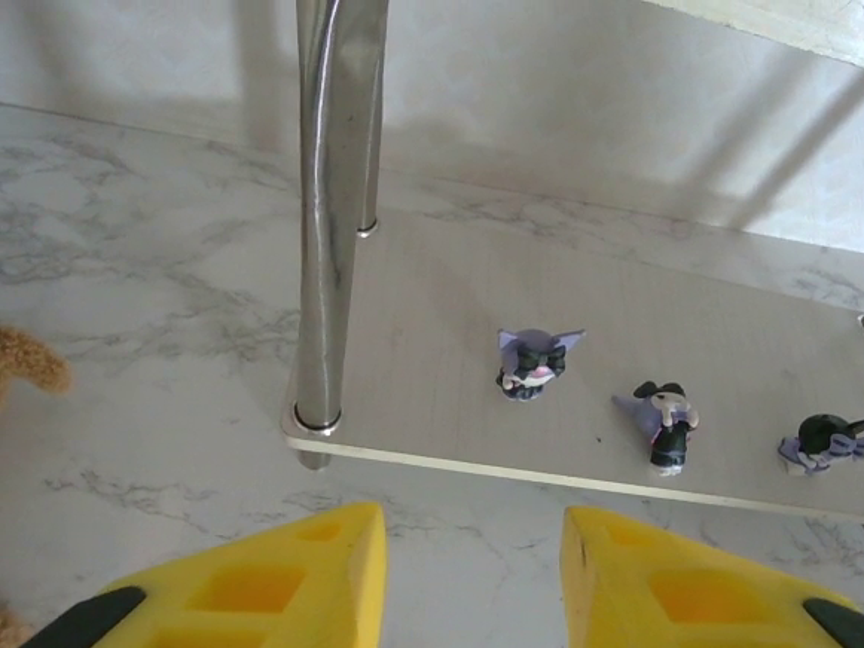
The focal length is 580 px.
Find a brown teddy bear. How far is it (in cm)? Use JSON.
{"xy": [24, 357], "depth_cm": 33.4}
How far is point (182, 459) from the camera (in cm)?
37.5
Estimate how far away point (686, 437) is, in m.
0.374
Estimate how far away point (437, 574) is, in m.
0.377
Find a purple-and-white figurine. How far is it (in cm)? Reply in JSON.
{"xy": [666, 416], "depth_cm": 36.5}
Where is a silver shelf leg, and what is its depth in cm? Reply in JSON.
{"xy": [342, 33], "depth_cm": 14.7}
